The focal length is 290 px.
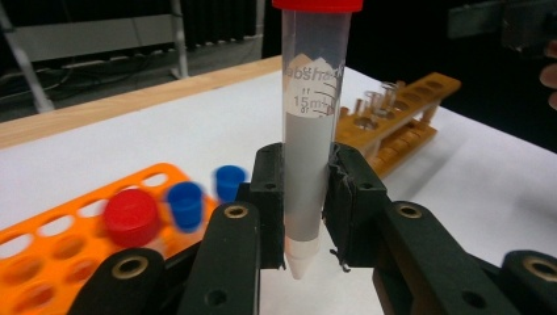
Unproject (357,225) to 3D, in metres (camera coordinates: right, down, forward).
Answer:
(0.019, 0.016, 0.069)

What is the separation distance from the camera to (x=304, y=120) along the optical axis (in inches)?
2.81

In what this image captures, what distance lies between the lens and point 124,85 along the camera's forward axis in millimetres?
1711

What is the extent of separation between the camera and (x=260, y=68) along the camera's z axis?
1.937 ft

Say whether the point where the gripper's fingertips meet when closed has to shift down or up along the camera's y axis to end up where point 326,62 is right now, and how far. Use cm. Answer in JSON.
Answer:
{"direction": "up", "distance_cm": 2.9}

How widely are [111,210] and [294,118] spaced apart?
7.5cm

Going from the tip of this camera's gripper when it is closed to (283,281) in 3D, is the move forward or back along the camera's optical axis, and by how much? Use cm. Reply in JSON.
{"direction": "forward", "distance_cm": 10.5}

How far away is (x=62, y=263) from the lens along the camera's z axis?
0.535 feet

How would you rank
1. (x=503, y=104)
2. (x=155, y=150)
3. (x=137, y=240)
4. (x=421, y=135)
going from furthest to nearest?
(x=503, y=104)
(x=421, y=135)
(x=155, y=150)
(x=137, y=240)

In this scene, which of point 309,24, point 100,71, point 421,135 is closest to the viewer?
point 309,24

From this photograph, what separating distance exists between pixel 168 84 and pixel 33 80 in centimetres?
127.0

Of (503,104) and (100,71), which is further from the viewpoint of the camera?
(100,71)

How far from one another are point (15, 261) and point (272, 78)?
425 mm

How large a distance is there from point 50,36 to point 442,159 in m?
1.697

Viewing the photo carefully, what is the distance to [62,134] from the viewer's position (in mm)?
328

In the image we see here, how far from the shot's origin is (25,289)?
150 millimetres

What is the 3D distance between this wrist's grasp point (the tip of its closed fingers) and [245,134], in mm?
260

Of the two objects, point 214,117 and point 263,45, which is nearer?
point 214,117

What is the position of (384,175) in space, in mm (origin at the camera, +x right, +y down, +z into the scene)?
(118, 19, 318)

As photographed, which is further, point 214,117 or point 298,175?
point 214,117

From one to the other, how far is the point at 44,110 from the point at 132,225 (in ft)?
5.617

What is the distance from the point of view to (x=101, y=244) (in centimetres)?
17.5

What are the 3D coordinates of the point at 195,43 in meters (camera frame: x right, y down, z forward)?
(-0.663, -0.906, 2.255)

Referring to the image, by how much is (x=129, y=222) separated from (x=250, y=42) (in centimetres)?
267.7

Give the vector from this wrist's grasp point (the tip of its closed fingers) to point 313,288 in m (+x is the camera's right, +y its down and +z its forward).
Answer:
(0.017, 0.092, 0.103)

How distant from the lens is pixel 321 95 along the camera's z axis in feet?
0.223

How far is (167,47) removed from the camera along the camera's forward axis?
2139 mm
